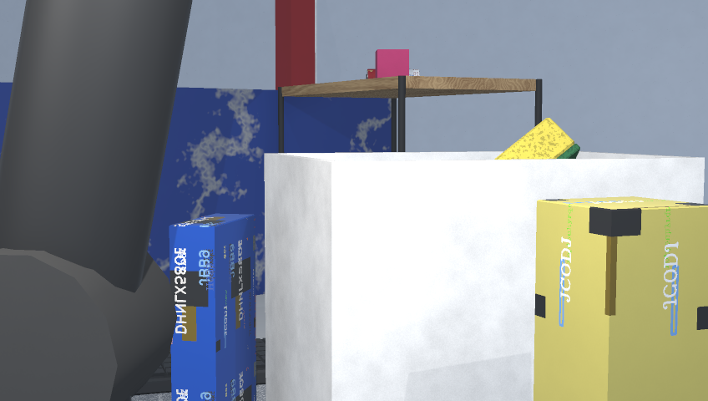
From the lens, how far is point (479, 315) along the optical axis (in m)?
0.682

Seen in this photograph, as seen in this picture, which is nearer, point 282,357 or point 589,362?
point 589,362

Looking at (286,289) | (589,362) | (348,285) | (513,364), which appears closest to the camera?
(589,362)

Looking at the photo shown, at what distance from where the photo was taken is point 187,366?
0.706 m

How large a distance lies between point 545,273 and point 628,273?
6.0 cm

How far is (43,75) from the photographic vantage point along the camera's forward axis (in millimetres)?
463

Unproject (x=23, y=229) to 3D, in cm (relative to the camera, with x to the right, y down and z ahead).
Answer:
(-16.3, 1.4, 46.9)

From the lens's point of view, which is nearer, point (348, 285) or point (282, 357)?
point (348, 285)

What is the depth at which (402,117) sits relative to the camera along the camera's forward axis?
1.047 meters

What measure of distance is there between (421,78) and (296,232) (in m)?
0.385

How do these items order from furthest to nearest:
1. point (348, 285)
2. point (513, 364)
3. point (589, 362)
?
point (513, 364) > point (348, 285) > point (589, 362)

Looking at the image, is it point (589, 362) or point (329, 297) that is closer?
point (589, 362)

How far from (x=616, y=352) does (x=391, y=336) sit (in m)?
0.198

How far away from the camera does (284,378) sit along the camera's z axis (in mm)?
779

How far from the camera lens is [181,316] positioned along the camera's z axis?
0.704 m

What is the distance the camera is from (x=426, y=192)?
66.2 centimetres

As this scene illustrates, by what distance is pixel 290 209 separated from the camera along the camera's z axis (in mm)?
747

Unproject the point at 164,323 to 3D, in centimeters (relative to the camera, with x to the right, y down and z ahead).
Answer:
(-10.7, 7.0, 54.0)

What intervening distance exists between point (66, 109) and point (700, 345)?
35.6 cm

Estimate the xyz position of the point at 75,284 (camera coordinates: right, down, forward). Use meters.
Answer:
(-0.132, 0.040, 0.451)

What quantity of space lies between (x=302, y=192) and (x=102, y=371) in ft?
0.931

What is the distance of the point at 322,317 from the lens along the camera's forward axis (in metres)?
0.668

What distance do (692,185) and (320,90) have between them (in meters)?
0.613
